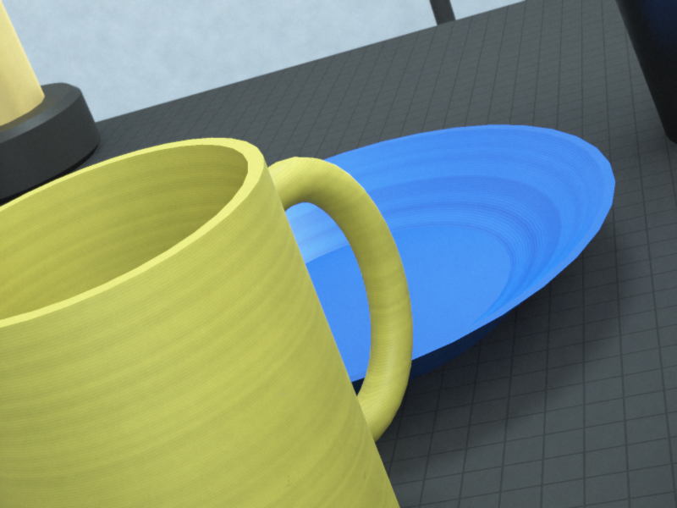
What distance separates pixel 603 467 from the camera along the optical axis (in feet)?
0.923

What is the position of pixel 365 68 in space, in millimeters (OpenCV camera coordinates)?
(14, -96, 638)

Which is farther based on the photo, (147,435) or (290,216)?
(290,216)

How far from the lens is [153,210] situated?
0.262 m

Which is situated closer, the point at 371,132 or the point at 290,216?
the point at 290,216

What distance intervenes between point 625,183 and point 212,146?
0.672 ft

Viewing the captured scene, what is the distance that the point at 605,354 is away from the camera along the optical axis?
1.059 ft

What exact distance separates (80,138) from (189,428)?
0.466 m

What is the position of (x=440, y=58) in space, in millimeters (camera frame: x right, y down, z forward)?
(50, -96, 608)

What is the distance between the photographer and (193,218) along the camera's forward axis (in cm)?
26.0

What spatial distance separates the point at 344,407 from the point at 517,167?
194mm

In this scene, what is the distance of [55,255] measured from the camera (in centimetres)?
26.1

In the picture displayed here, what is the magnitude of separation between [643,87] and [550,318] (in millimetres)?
168

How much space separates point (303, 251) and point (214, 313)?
23.0 centimetres

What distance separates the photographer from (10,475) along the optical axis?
0.696ft

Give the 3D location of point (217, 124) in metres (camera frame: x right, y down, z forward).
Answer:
(-0.062, -0.066, 0.636)

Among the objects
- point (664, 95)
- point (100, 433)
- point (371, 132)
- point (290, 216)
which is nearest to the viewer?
point (100, 433)

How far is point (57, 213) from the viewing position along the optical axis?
259 mm

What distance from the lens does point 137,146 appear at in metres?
0.649

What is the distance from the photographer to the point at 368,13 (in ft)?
11.944

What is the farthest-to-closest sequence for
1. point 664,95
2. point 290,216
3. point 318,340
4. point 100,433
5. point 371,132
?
1. point 371,132
2. point 290,216
3. point 664,95
4. point 318,340
5. point 100,433

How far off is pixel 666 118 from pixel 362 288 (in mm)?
121
